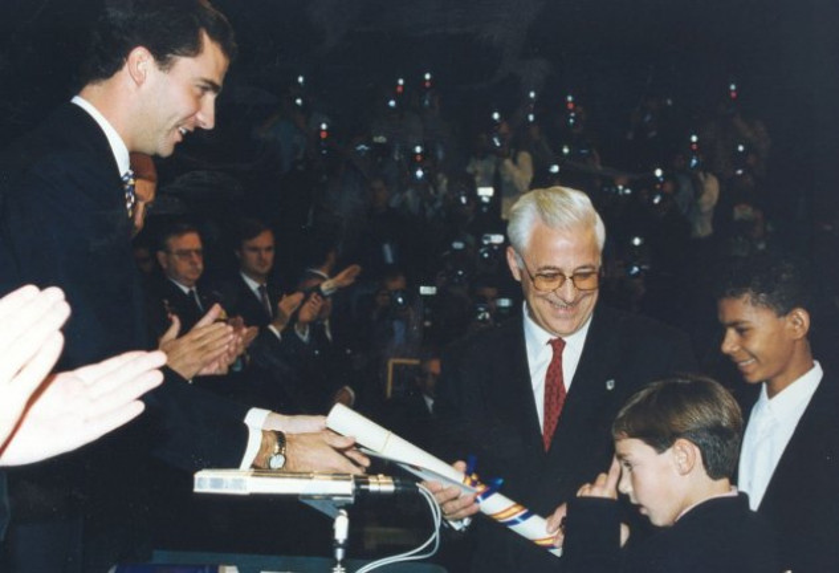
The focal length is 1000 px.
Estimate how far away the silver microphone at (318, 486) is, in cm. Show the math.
Edges: (193, 481), (417, 489)
Real size parallel to the image plane ≈ 33.1 cm
Size in pixels = sqrt((417 - 193)^2 + (489 - 481)^2) = 224 px
Distance = focal length * real size / size in pixels = 1000 * 33.1 / 224 = 147.8 cm
